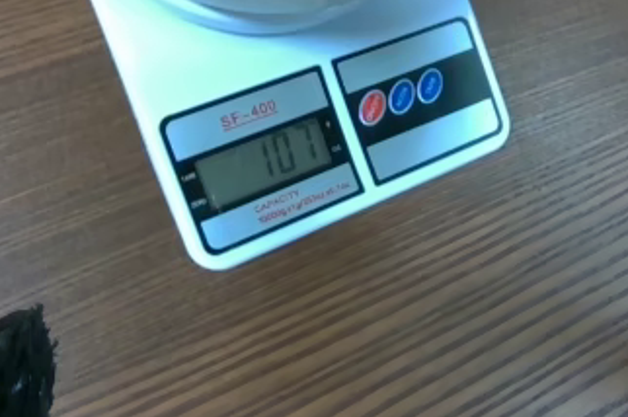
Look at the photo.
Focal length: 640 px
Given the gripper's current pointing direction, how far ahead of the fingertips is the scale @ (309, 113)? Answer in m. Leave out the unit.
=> 0.162
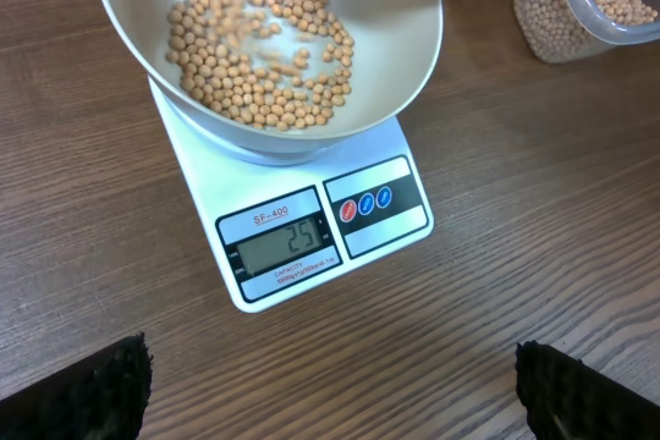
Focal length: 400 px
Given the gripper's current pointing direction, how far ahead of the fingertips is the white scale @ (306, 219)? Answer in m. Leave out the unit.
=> 0.160
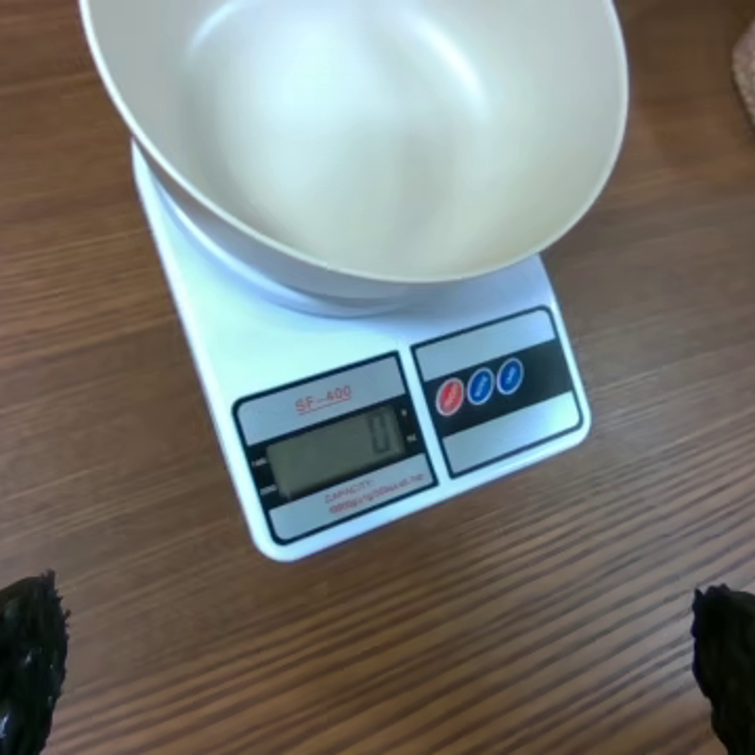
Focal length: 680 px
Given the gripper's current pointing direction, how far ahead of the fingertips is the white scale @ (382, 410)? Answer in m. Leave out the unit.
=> 0.160
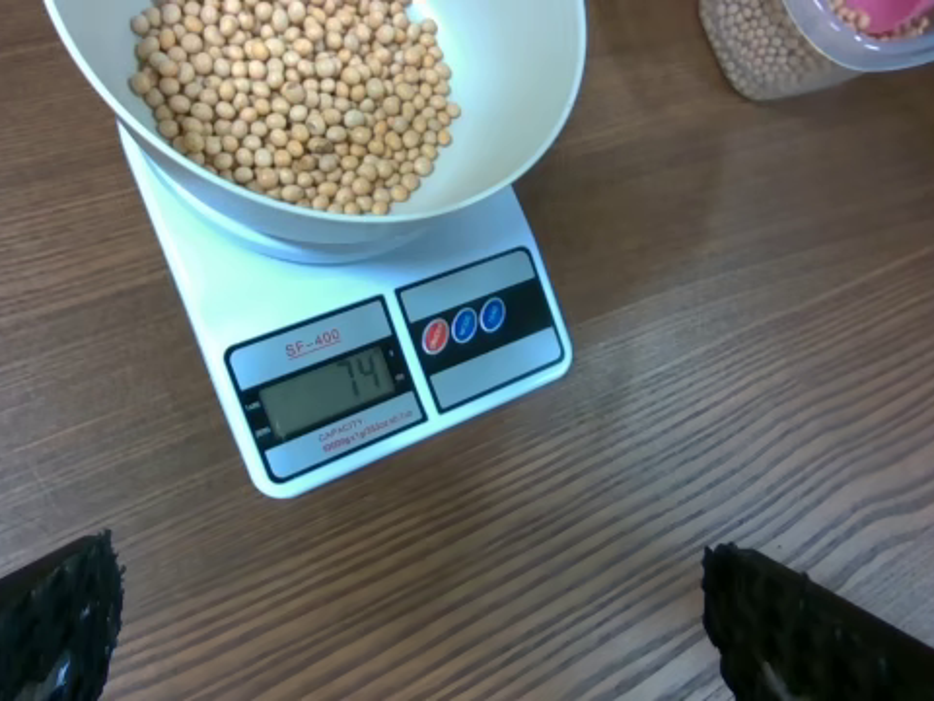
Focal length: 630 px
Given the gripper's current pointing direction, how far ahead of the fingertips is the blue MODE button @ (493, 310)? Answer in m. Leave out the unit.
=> 0.186
